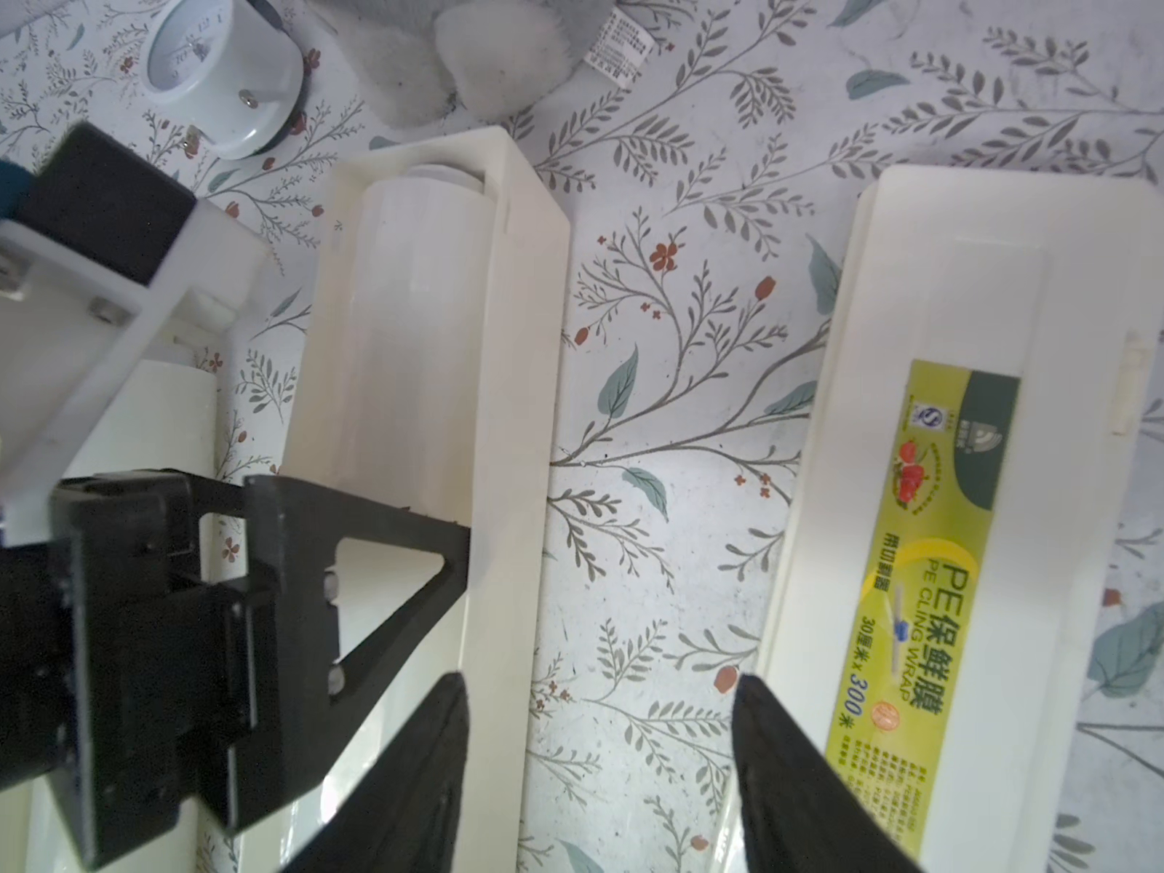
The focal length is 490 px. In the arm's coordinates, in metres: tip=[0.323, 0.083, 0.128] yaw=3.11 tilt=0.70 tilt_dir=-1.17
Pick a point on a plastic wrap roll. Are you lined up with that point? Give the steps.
Plastic wrap roll: pixel (420, 303)
Going straight down, the gripper lands at: (695, 603)
Gap right in the picture: about -0.094 m
Gap up in the picture: about 0.109 m
Picture right, in the arm's axes = (cos(yaw), sin(yaw)) = (cos(3.11), sin(3.11)) = (-1.000, 0.032)
Picture up, in the arm's axes = (-sin(yaw), cos(yaw)) = (-0.032, -1.000)
Move = gap right * picture right + gap up * picture up = -0.094 * (-1.000, 0.032) + 0.109 * (-0.032, -1.000) = (0.091, -0.112) m
New position = tip + move = (0.323, 0.083) + (0.091, -0.112) = (0.414, -0.029) m
Distance to move = sqrt(0.091^2 + (-0.112)^2) = 0.144 m
Lined up (within 0.02 m)? 0.144 >= 0.02, so no
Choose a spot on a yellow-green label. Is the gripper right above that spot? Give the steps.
Yellow-green label: pixel (965, 492)
Going straight down, the gripper lands at: (695, 603)
Gap right in the picture: about 0.089 m
Gap up in the picture: about 0.041 m
Picture right, in the arm's axes = (cos(yaw), sin(yaw)) = (cos(3.11), sin(3.11)) = (-1.000, 0.032)
Picture up, in the arm's axes = (-sin(yaw), cos(yaw)) = (-0.032, -1.000)
Move = gap right * picture right + gap up * picture up = 0.089 * (-1.000, 0.032) + 0.041 * (-0.032, -1.000) = (-0.090, -0.038) m
New position = tip + move = (0.323, 0.083) + (-0.090, -0.038) = (0.233, 0.045) m
Distance to move = sqrt((-0.090)^2 + (-0.038)^2) = 0.098 m
Lined up (within 0.02 m)? 0.098 >= 0.02, so no
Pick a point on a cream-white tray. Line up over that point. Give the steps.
Cream-white tray: pixel (519, 378)
Going straight down, the gripper lands at: (695, 603)
Gap right in the picture: about -0.065 m
Gap up in the picture: about 0.085 m
Picture right, in the arm's axes = (cos(yaw), sin(yaw)) = (cos(3.11), sin(3.11)) = (-1.000, 0.032)
Picture up, in the arm's axes = (-sin(yaw), cos(yaw)) = (-0.032, -1.000)
Move = gap right * picture right + gap up * picture up = -0.065 * (-1.000, 0.032) + 0.085 * (-0.032, -1.000) = (0.062, -0.087) m
New position = tip + move = (0.323, 0.083) + (0.062, -0.087) = (0.385, -0.004) m
Distance to move = sqrt(0.062^2 + (-0.087)^2) = 0.107 m
Lined up to begin with (within 0.02 m)? 0.107 >= 0.02, so no
